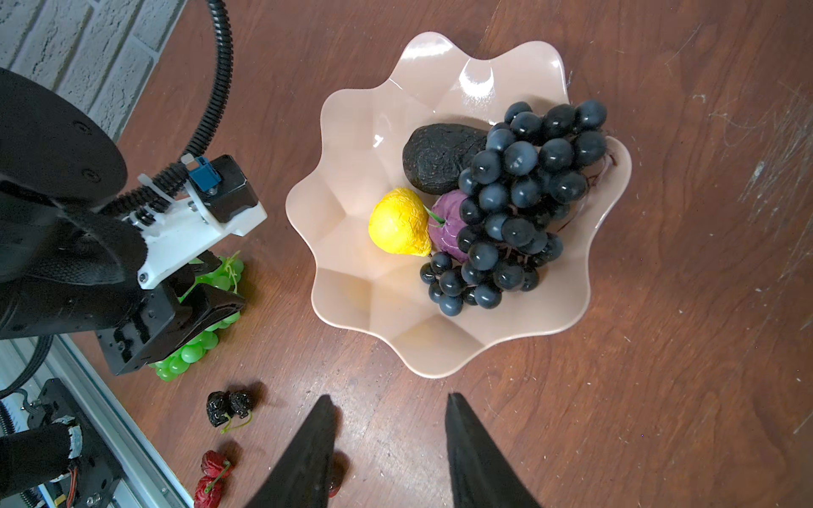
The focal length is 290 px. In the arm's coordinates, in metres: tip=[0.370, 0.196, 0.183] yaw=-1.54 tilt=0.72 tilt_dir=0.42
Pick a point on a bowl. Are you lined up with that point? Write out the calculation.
Bowl: pixel (371, 297)
Going straight down, the gripper lands at: (439, 354)
Gap right in the picture ~ -0.064 m
Gap up in the picture ~ 0.040 m
Picture right, in the arm's axes = (cos(yaw), sin(yaw)) = (cos(-1.54), sin(-1.54)) = (0.031, -1.000)
Picture up, in the arm's axes = (-sin(yaw), cos(yaw)) = (1.000, 0.031)
Move = gap right * picture right + gap up * picture up = -0.064 * (0.031, -1.000) + 0.040 * (1.000, 0.031) = (0.038, 0.065) m
Goal = tip + move = (0.370, 0.196) + (0.038, 0.065) = (0.408, 0.261) m
Length of the move = sqrt(0.038**2 + 0.065**2) = 0.075 m
Lined up (within 0.02 m)? 0.075 >= 0.02, so no
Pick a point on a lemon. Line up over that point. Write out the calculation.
Lemon: pixel (399, 219)
Going straight down, the gripper lands at: (439, 354)
Gap right in the picture ~ -0.031 m
Gap up in the picture ~ 0.098 m
Picture right, in the arm's axes = (cos(yaw), sin(yaw)) = (cos(-1.54), sin(-1.54)) = (0.031, -1.000)
Picture up, in the arm's axes = (-sin(yaw), cos(yaw)) = (1.000, 0.031)
Move = gap right * picture right + gap up * picture up = -0.031 * (0.031, -1.000) + 0.098 * (1.000, 0.031) = (0.097, 0.034) m
Goal = tip + move = (0.370, 0.196) + (0.097, 0.034) = (0.467, 0.230) m
Length of the move = sqrt(0.097**2 + 0.034**2) = 0.103 m
Lined up to begin with (within 0.02 m)? 0.103 >= 0.02, so no
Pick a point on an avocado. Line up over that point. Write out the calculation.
Avocado: pixel (441, 147)
Going straight down, the gripper lands at: (439, 354)
Gap right in the picture ~ 0.008 m
Gap up in the picture ~ 0.149 m
Picture right, in the arm's axes = (cos(yaw), sin(yaw)) = (cos(-1.54), sin(-1.54)) = (0.031, -1.000)
Picture up, in the arm's axes = (-sin(yaw), cos(yaw)) = (1.000, 0.031)
Move = gap right * picture right + gap up * picture up = 0.008 * (0.031, -1.000) + 0.149 * (1.000, 0.031) = (0.149, -0.003) m
Goal = tip + move = (0.370, 0.196) + (0.149, -0.003) = (0.519, 0.193) m
Length of the move = sqrt(0.149**2 + (-0.003)**2) = 0.149 m
Lined up to begin with (within 0.02 m)? 0.149 >= 0.02, so no
